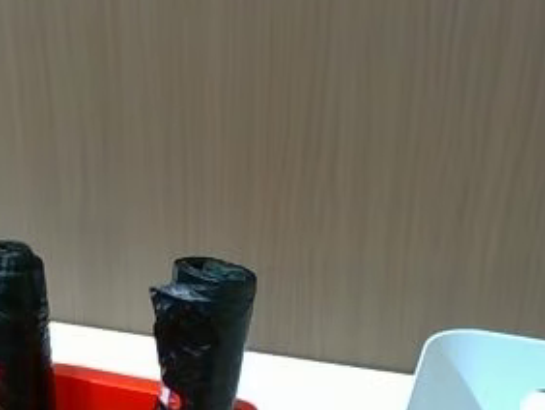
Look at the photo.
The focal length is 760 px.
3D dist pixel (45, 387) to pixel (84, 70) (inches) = 10.5
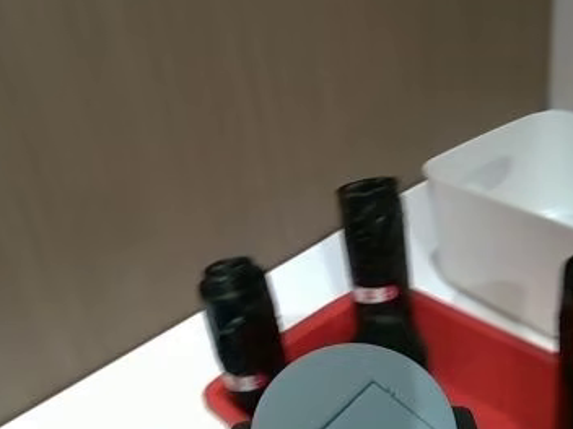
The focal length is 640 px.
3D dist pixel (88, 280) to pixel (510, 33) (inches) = 24.9
